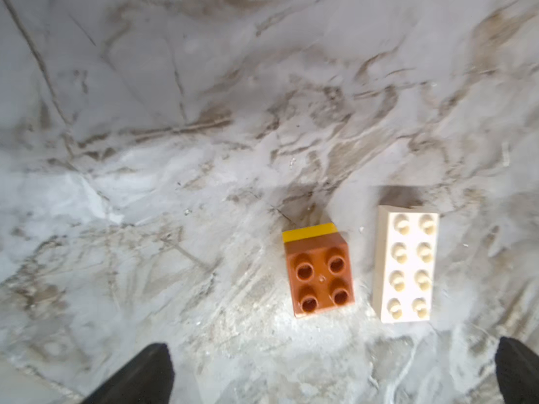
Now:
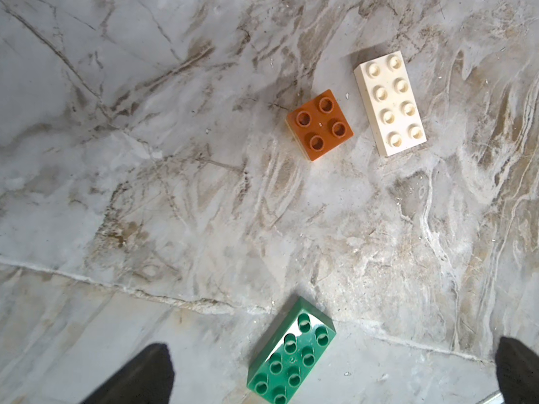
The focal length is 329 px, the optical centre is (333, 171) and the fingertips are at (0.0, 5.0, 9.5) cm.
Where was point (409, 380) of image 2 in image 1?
out of view
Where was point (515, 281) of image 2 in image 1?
out of view
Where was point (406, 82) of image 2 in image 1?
[431, 250]
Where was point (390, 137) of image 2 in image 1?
[392, 304]
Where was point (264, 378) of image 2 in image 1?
out of view
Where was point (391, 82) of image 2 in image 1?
[416, 245]
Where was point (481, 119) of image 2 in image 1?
[490, 304]
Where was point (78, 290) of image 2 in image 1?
out of view
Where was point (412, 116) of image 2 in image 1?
[423, 289]
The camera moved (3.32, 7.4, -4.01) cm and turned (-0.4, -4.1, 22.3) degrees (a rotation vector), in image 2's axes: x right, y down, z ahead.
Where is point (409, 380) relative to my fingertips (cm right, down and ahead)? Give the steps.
Match in image 1: out of view, so can't triangulate
Depth ≈ 26.9 cm
Right of the camera ≈ 6.2 cm
Down from the camera ≈ 16.0 cm
From the fingertips = (right, down, depth) - fingertips = (6.2, 16.0, 26.9) - (0.0, 5.0, 9.5) = (6.2, 11.0, 17.4) cm
Between the fingers? no
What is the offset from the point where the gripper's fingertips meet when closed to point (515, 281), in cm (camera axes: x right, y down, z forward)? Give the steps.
Match in image 1: out of view, so can't triangulate
Depth ≈ 28.0 cm
Right of the camera ≈ 15.5 cm
Down from the camera ≈ 8.7 cm
From the fingertips = (right, down, depth) - fingertips = (15.5, 8.7, 28.0) - (0.0, 5.0, 9.5) = (15.5, 3.7, 18.5) cm
Between the fingers? no
